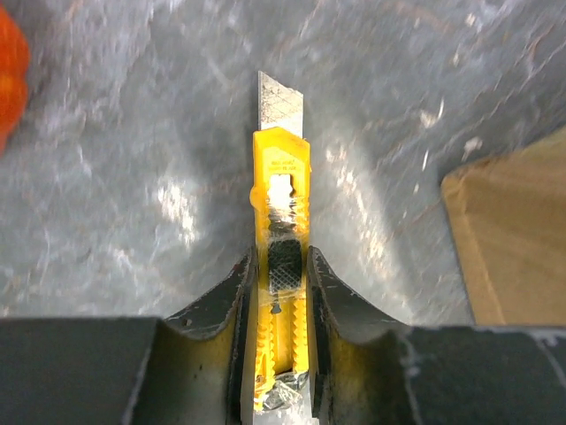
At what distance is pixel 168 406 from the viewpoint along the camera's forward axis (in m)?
0.038

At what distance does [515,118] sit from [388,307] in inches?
4.12

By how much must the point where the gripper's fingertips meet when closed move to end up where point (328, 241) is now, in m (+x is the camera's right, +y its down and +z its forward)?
(0.020, -0.007, 0.008)

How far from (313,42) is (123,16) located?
0.070 metres

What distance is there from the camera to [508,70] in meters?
0.148

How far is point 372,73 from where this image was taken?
0.462ft

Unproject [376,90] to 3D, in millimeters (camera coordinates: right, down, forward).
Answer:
(36, -51, 143)

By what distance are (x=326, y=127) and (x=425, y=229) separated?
0.221 ft

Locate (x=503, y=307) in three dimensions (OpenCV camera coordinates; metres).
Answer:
(0.093, 0.041, 0.148)

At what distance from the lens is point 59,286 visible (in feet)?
0.477

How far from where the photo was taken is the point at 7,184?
133mm

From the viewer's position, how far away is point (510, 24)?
14.3 centimetres

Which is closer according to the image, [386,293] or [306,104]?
[306,104]

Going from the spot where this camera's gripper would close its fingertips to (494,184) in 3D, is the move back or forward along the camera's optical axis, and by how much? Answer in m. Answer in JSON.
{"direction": "back", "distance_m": 0.022}

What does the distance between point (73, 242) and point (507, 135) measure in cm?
19.4

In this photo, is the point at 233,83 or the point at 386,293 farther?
the point at 386,293

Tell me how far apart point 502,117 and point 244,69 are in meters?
0.115

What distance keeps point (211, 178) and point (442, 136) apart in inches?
4.00

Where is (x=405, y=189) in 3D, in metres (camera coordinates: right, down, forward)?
(0.053, -0.011, 0.156)

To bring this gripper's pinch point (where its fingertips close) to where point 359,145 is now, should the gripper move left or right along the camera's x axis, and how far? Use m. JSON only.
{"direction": "right", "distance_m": 0.033}

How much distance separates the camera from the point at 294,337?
0.153m

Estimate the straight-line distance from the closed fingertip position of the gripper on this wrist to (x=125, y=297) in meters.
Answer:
0.071

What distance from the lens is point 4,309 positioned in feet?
0.475

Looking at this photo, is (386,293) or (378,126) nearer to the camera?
(378,126)

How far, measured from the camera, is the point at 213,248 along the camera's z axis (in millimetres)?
150
